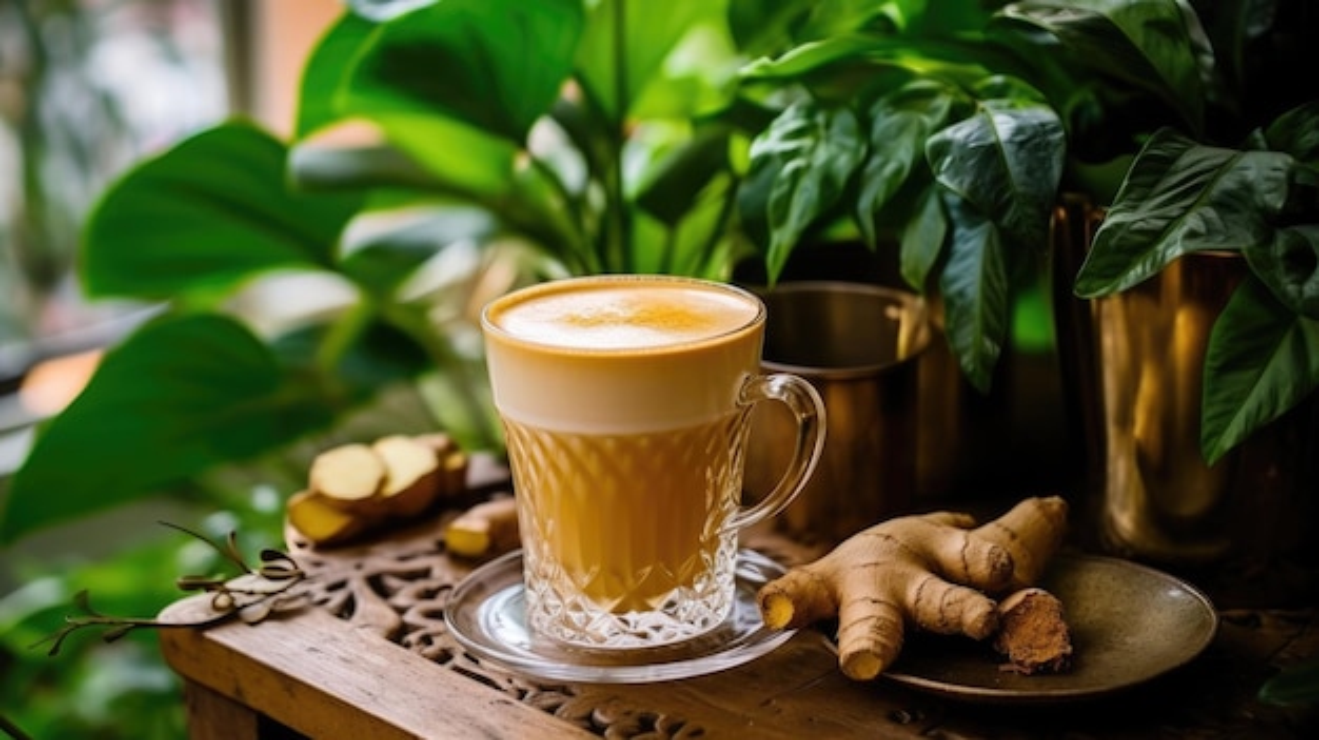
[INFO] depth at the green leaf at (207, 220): 104.4 cm
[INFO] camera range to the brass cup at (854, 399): 86.1 cm
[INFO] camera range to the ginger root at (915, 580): 78.2 cm
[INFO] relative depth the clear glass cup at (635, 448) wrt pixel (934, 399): -13.8 cm
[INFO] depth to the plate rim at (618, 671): 78.6 cm
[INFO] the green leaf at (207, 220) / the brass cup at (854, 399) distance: 32.3 cm
